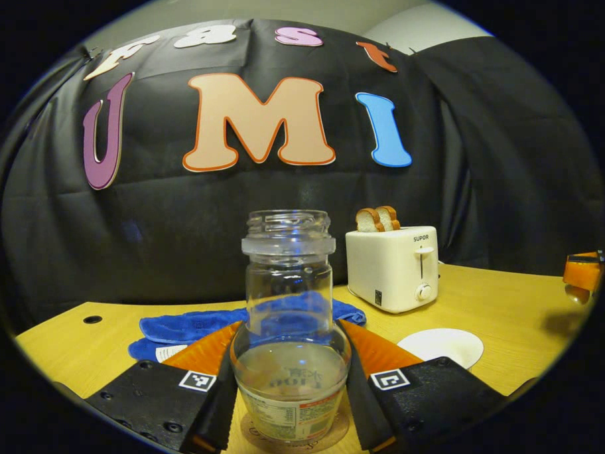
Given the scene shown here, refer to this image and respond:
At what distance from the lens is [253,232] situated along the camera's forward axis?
0.088m

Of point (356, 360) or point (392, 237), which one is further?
point (392, 237)

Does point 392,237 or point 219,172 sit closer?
point 392,237

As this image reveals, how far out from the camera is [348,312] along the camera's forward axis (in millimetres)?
307

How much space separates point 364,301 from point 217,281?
32.4 cm

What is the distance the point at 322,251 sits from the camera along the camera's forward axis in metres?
0.088

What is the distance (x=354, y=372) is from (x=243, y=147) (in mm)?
446

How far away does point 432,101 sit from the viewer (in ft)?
2.038

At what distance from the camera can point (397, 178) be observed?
0.536 m

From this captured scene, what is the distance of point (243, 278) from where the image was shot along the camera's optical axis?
448 mm

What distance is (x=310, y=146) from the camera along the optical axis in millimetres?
447

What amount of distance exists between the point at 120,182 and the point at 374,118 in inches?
26.54

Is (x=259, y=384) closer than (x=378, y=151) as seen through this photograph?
Yes

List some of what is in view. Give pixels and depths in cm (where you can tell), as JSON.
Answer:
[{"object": "blue cloth", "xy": [179, 325], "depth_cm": 25.9}, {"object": "white toaster", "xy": [393, 267], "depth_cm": 32.3}, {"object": "round brown coaster", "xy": [259, 438]}]

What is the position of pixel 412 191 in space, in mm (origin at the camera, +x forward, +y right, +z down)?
(557, 323, -119)

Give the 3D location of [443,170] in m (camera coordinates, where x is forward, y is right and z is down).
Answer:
(0.608, 0.501, -0.226)

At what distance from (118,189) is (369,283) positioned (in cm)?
57.5

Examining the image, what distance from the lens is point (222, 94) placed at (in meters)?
0.374
